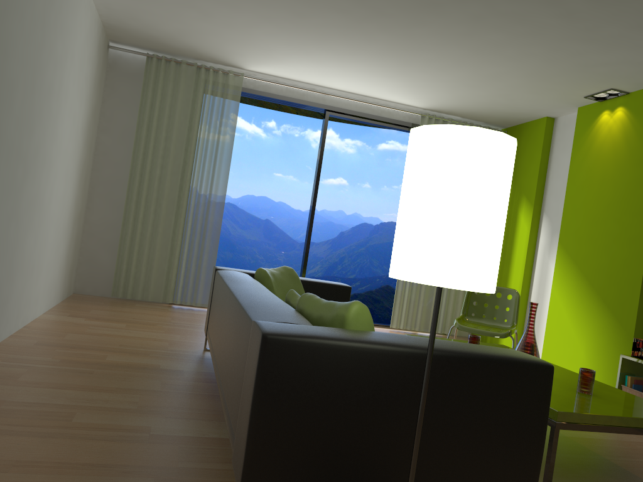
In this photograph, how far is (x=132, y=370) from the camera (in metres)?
3.28

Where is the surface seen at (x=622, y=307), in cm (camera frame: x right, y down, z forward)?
(254, 57, 471)

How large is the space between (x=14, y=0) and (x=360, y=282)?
34.1 feet

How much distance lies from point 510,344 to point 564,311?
3.05 ft

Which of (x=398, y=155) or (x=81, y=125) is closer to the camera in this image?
(x=81, y=125)

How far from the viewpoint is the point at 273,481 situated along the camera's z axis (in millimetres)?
1649

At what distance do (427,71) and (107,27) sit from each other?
3066 mm

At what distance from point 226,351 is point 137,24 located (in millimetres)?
3798

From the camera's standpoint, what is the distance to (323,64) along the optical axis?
5.47m

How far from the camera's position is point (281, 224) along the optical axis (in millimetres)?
12611

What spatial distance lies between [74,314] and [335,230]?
8444 millimetres

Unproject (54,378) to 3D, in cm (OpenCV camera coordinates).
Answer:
(-140, 72, 291)

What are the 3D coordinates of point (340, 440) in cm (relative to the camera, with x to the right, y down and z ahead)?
(6, 60, 168)

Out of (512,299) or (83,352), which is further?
(512,299)

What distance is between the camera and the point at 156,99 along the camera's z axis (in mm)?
5824

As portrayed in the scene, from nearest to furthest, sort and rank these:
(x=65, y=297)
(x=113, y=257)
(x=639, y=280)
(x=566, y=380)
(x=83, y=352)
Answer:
(x=566, y=380) → (x=83, y=352) → (x=639, y=280) → (x=65, y=297) → (x=113, y=257)

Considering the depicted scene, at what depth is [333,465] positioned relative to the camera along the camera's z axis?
66.5 inches

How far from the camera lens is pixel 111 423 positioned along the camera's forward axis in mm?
2410

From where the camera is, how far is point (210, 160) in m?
6.00

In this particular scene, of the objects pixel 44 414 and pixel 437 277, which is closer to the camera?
pixel 437 277

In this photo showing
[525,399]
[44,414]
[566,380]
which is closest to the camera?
[525,399]

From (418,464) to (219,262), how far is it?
1083cm

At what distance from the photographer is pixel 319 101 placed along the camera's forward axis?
6390mm
